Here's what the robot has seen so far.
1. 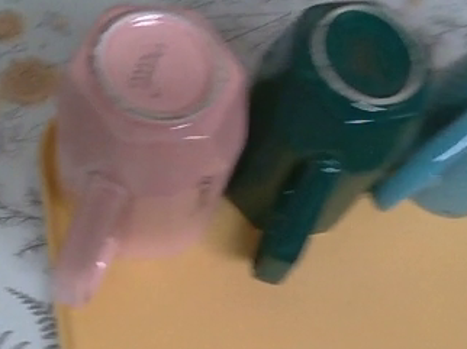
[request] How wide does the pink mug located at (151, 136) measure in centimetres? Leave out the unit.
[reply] 7.0
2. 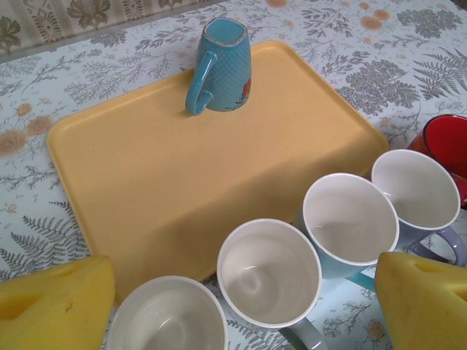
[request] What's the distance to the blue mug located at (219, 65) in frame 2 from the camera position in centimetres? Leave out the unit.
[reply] 39.6
